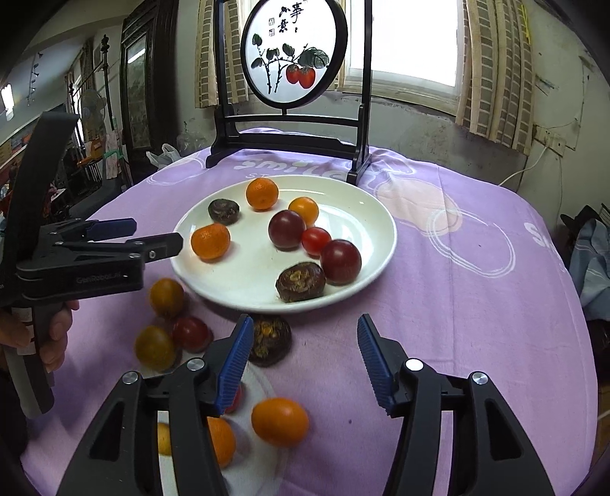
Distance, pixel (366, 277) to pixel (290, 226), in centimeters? 9.7 centimeters.
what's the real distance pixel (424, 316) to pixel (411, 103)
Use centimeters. 95.6 centimeters.
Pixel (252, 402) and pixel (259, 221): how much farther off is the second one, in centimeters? 15.7 centimeters.
